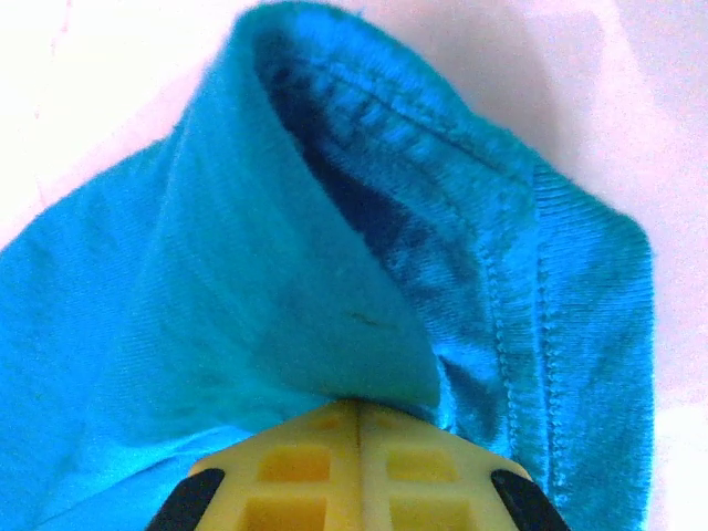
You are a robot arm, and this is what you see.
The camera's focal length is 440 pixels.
- the teal cloth seen at 333,235 in-plane TCP correction: 0.01 metres to the left and 0.04 metres up
- camera-to-teal cloth seen at 333,235 distance: 0.09 metres
